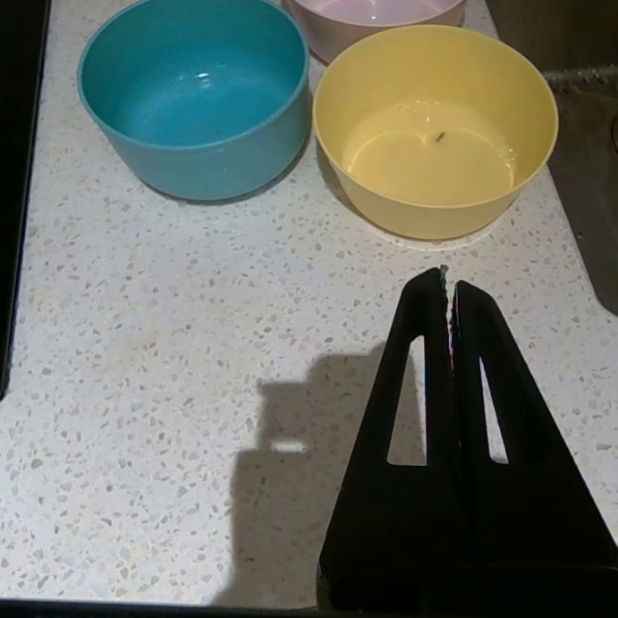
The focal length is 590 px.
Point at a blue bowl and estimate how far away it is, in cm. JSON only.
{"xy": [195, 60], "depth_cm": 33.8}
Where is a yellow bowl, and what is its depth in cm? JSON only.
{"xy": [434, 102], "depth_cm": 34.3}
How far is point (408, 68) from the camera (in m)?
0.334
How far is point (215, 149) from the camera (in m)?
0.271
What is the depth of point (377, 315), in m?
0.296
